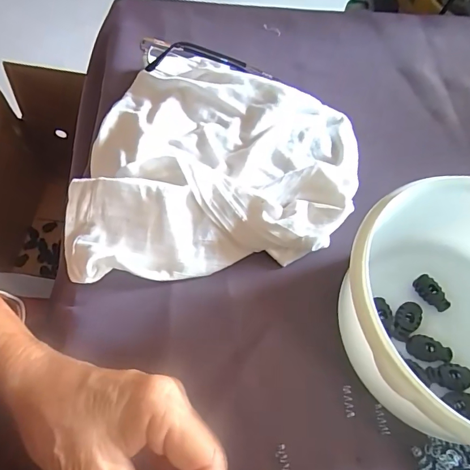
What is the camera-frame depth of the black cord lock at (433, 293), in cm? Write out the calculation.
Edge pixels: (417, 277), (447, 309)
True span across the view ≈ 3.2 cm
Span in pixels = √((447 − 417)² + (309 − 277)²) = 44 px
Focal length ≈ 400 px
Distance from the camera = focal length × true span / span in pixels = 400 × 3.2 / 44 = 29.1 cm
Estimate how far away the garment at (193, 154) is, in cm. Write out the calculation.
Edge pixels: (69, 184), (359, 184)
True span across the view ≈ 23.2 cm
Span in pixels = 359 − 69 = 290 px
Distance from the camera = focal length × true span / span in pixels = 400 × 23.2 / 290 = 32.0 cm
